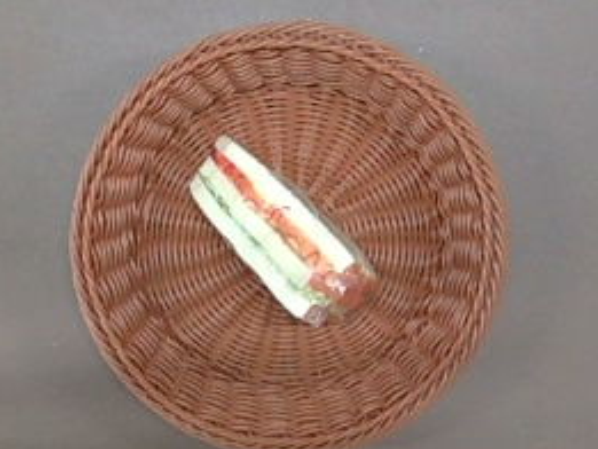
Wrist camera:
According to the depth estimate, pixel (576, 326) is 650 millimeters from the camera.
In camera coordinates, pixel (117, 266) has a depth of 591 millimeters.
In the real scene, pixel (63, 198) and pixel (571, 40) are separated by 372 millimeters, point to point.
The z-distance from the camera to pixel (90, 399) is 638 millimeters.
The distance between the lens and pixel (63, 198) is 626 millimeters.
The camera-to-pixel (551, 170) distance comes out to 639 millimeters.
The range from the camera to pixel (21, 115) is 620 millimeters.
